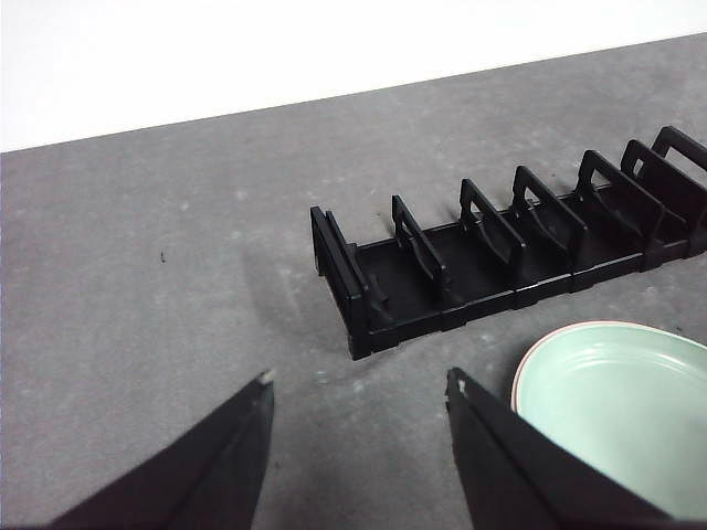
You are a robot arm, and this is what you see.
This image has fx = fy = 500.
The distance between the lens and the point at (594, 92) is 0.755 m.
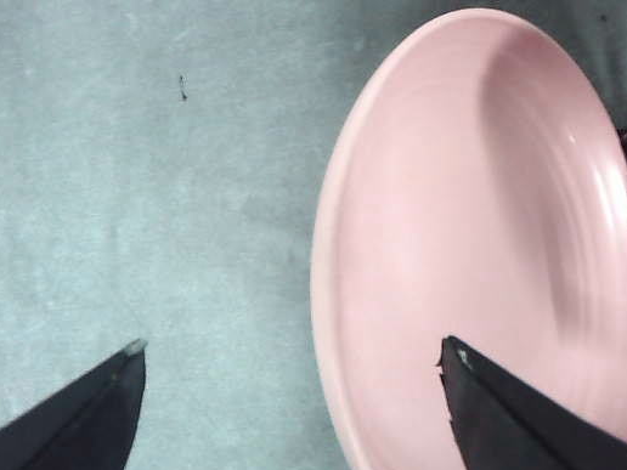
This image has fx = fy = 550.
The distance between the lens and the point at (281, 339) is 0.331 m.
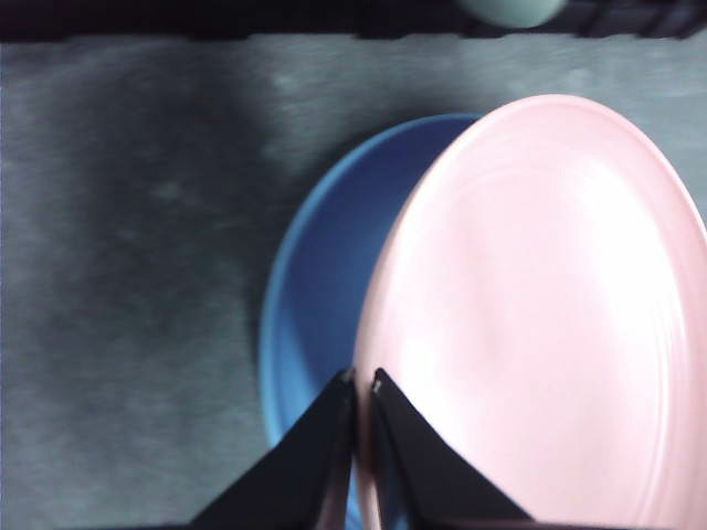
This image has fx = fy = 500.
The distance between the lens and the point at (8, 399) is 0.158 m.
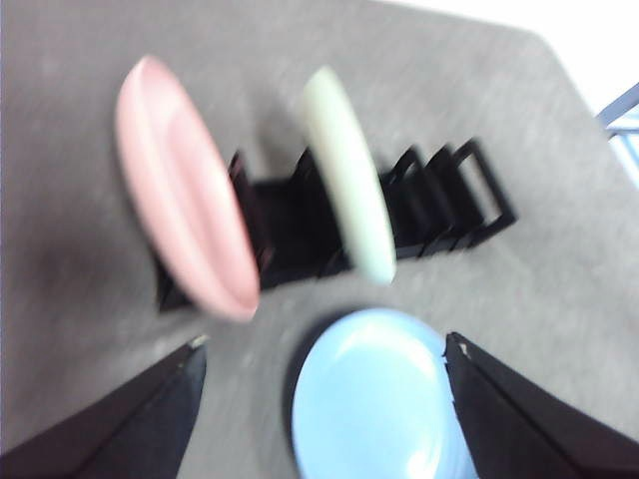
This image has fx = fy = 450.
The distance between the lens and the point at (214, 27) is 0.575 m.
